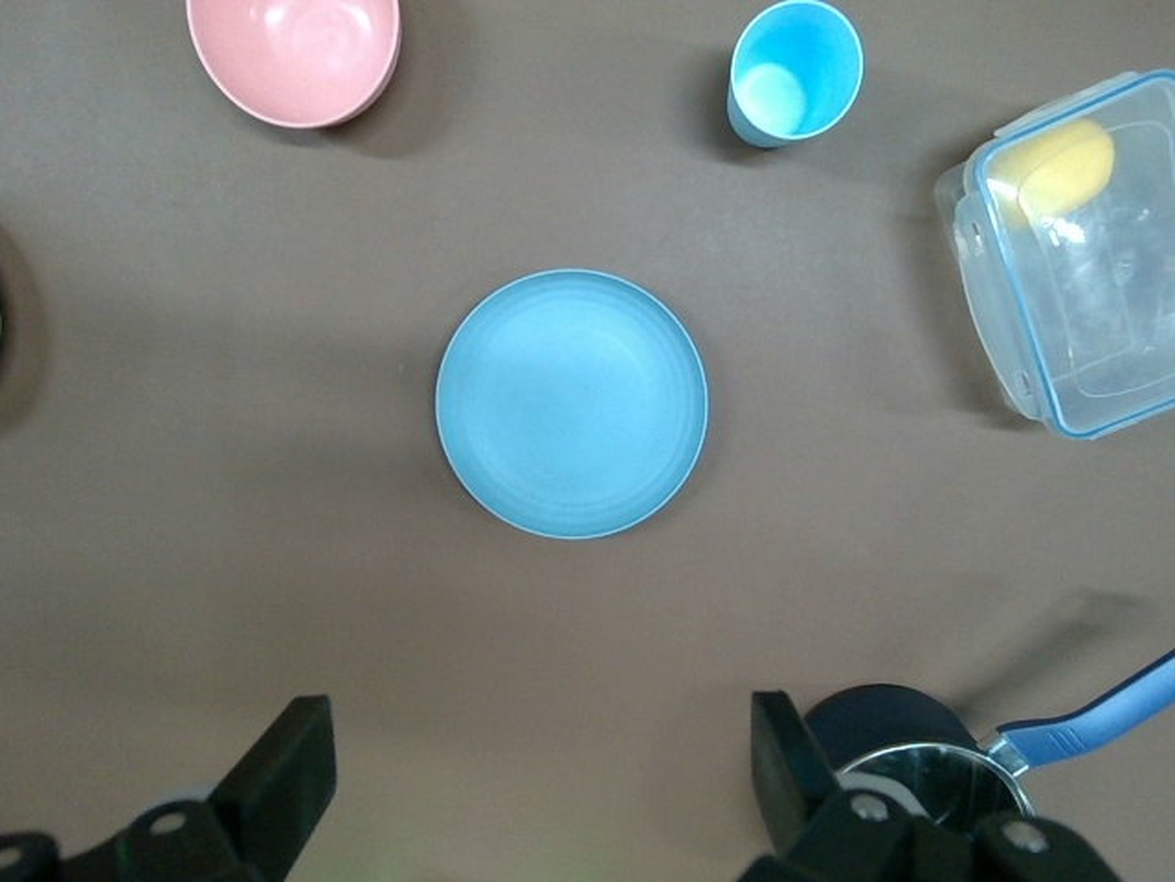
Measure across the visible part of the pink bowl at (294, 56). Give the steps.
Actual span ≈ 12.4 cm
Edges: (202, 65), (395, 65)
Span in pixels = 395 - 202 = 193 px
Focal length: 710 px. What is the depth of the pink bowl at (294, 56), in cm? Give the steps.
Depth = focal length × actual span / span in pixels = 710 × 12.4 / 193 = 45.6 cm
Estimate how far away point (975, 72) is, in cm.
48.5
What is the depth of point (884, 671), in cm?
57.9
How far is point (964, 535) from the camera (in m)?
0.55
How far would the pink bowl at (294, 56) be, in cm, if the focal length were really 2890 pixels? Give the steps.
Depth = focal length × actual span / span in pixels = 2890 × 12.4 / 193 = 185.7 cm
